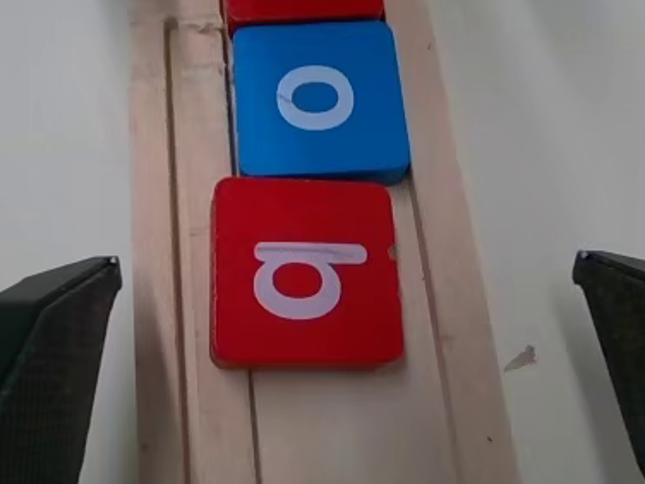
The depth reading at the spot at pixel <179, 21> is 122 millimeters.
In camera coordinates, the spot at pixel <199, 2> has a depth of 123 millimeters.
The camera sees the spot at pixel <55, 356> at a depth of 75 millimeters.
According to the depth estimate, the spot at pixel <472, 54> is 134 millimeters from the camera.
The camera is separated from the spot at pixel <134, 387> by 105 millimeters.
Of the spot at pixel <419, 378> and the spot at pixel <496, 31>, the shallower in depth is the spot at pixel <419, 378>.
